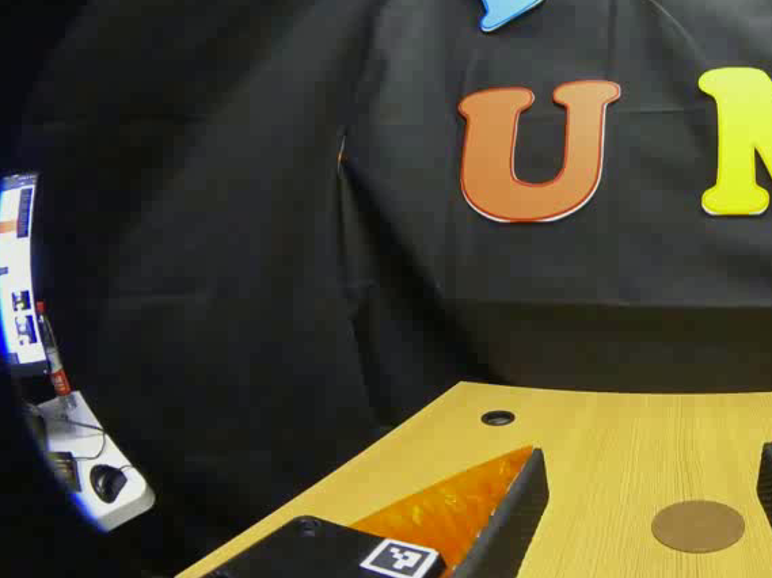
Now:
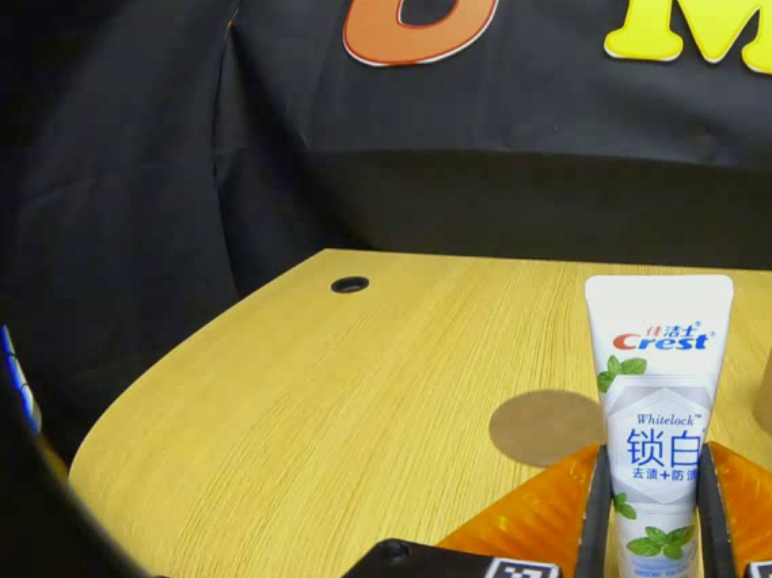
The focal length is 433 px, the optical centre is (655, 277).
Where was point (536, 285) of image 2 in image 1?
[663, 417]
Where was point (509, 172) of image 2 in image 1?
[632, 320]
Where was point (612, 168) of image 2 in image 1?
[720, 313]
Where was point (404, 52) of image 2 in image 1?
[526, 210]
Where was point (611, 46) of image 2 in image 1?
[708, 204]
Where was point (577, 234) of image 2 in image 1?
[693, 369]
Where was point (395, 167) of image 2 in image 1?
[528, 314]
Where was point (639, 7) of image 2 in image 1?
[727, 162]
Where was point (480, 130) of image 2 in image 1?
[604, 284]
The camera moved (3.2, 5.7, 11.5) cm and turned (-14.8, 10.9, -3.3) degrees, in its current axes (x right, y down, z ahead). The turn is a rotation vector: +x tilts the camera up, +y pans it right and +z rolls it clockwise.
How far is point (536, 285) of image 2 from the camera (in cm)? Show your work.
In image 1: (663, 417)
Lens distortion: too large to triangulate
Depth by eye ≈ 54.2 cm
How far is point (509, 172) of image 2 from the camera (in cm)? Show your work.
In image 1: (632, 320)
Lens distortion: too large to triangulate
Depth by eye ≈ 56.0 cm
